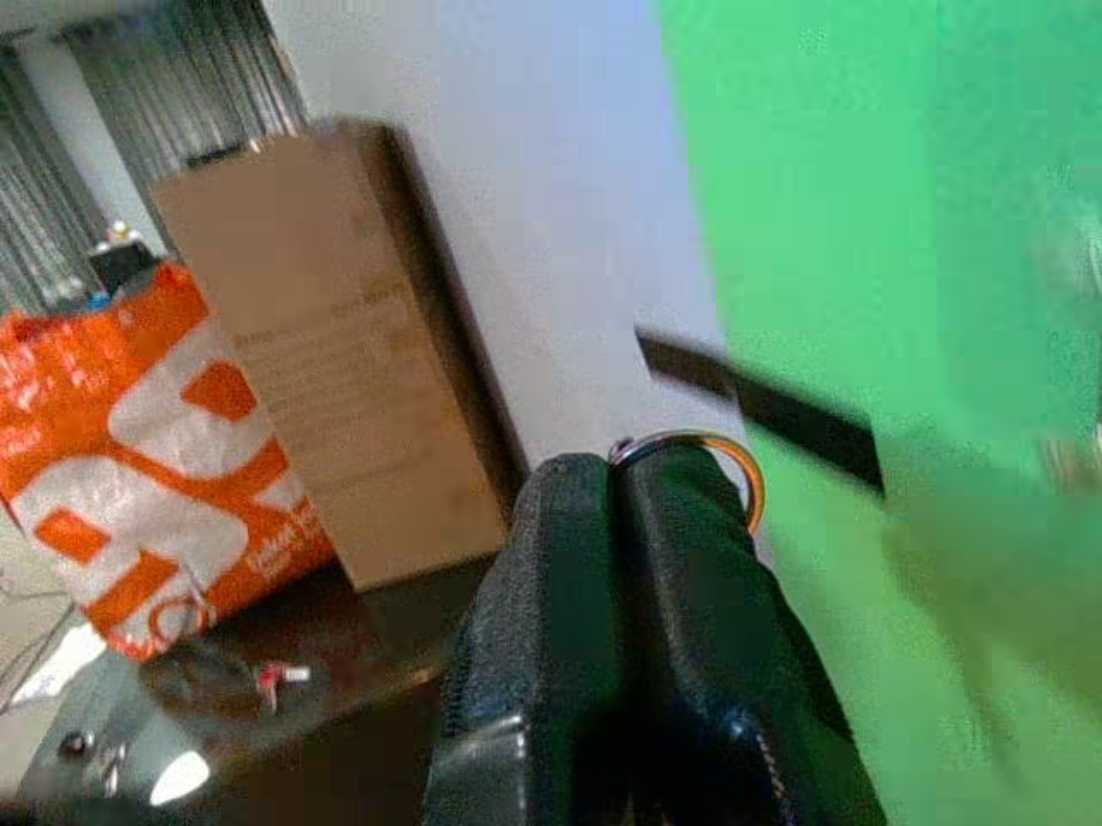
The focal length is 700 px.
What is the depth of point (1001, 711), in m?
0.12
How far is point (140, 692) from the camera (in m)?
0.69
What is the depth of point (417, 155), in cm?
55.6
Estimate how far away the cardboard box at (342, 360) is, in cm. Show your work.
Real size ≈ 19.0 cm
Opposite edges: (257, 395), (452, 317)
Size in pixels = √((452 - 257)² + (395 - 317)²) = 210 px
Depth = focal length · real size / size in pixels = 700 · 19.0 / 210 = 63.3 cm
